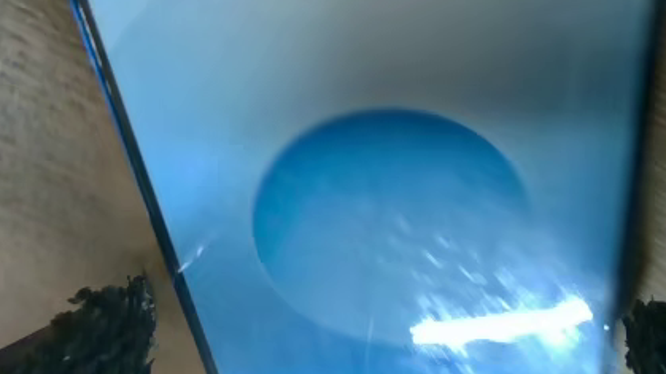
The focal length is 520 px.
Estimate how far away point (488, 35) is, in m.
0.085
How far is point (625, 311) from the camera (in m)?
0.108
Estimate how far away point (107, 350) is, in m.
0.080
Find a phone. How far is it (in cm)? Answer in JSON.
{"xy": [371, 46], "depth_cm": 8.5}
